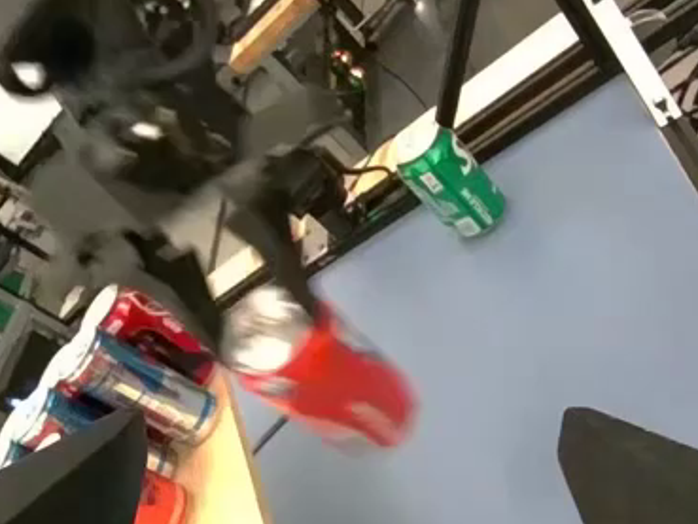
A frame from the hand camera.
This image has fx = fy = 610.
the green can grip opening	0.07 meters
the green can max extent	0.14 meters
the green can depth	0.65 meters
